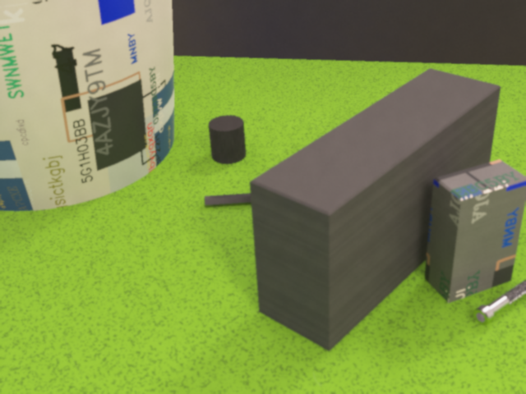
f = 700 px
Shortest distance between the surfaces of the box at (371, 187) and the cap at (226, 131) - 0.095 meters
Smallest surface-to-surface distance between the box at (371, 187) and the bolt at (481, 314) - 0.035 meters
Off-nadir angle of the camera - 57°
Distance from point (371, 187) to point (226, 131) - 0.154 meters
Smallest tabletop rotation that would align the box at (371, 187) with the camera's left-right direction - 49°
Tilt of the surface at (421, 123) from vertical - 90°
